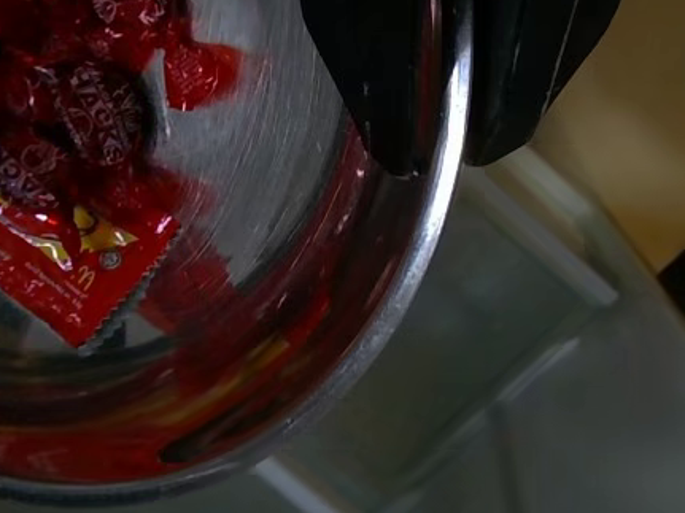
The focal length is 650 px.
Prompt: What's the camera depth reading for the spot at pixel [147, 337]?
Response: Approximately 16.7 cm.

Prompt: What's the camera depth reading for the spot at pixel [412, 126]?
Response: Approximately 8.5 cm.

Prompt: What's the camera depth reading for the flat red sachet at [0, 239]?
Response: Approximately 16.0 cm.

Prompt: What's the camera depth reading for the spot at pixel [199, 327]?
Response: Approximately 16.3 cm.

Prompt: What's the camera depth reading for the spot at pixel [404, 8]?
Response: Approximately 7.1 cm.

